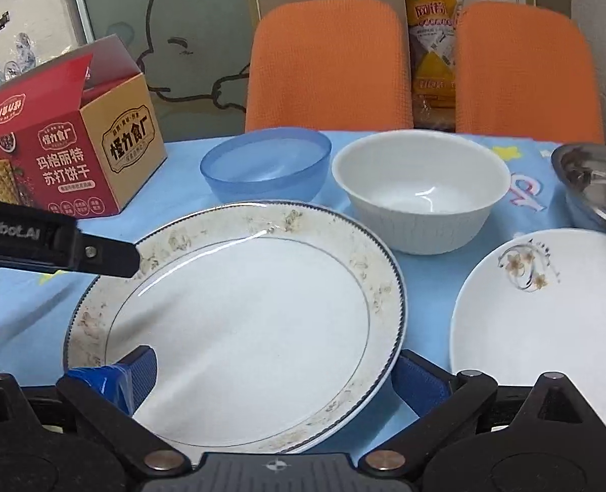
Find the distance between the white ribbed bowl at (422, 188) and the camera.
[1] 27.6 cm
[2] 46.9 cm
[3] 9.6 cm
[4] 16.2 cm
[1] 27.6 cm
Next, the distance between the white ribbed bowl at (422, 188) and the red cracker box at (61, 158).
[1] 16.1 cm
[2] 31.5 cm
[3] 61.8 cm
[2] 31.5 cm
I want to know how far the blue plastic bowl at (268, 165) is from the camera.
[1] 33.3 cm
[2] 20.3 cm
[1] 33.3 cm
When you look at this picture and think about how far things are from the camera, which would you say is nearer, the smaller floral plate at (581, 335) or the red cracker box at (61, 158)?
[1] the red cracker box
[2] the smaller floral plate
[2] the smaller floral plate
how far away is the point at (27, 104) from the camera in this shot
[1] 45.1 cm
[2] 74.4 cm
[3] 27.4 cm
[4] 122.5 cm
[3] 27.4 cm
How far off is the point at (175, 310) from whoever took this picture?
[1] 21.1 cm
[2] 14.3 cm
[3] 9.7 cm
[1] 21.1 cm
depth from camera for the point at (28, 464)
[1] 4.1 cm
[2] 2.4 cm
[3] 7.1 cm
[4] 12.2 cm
[1] 4.1 cm
